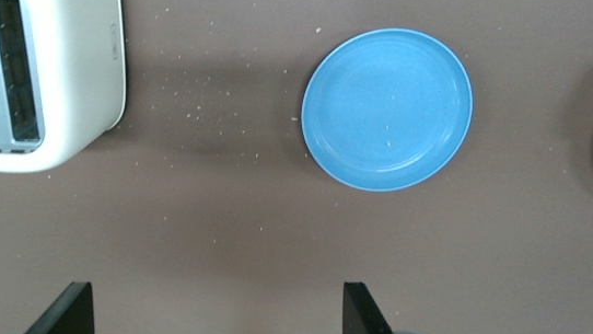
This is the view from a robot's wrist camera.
will need to grip the blue plate, how wide is it

about 19.9 centimeters

how far the white toaster located at [69, 27] from the blue plate located at [386, 108]

about 35.9 centimeters

The white toaster is how far from the camera?

about 36.4 centimeters

